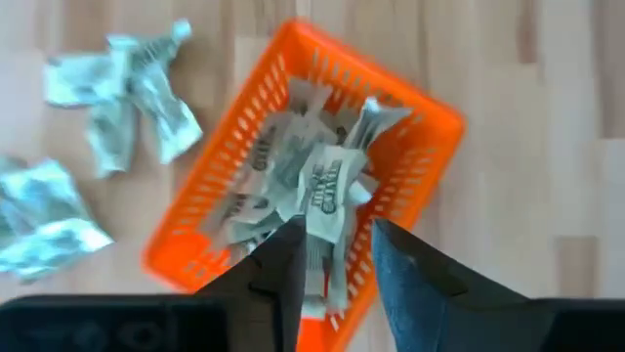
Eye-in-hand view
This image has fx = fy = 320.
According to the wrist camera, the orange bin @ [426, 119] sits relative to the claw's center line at 1.0in up.
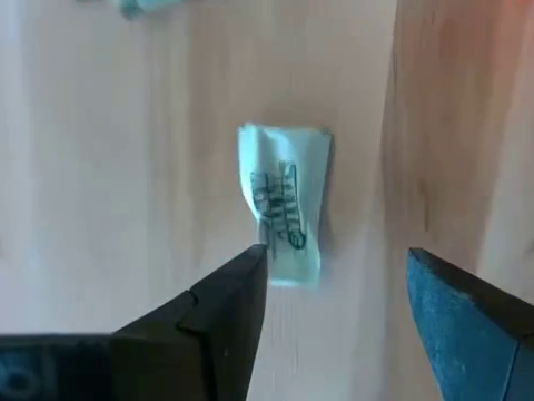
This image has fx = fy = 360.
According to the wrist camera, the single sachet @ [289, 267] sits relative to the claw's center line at 0.7in down.
